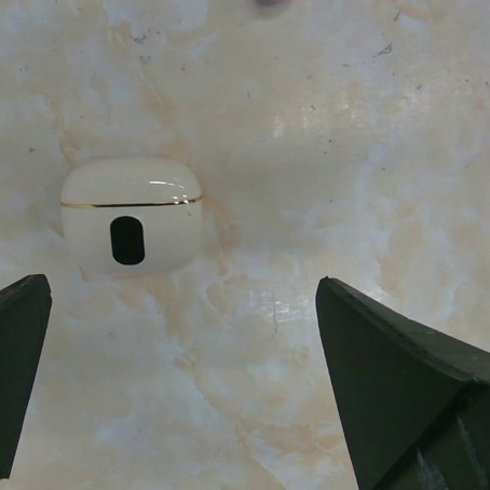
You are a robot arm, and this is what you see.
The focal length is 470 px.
Please work out how wide the cream charging case is. Measure in centimeters. Roughly is fine.

5 cm.

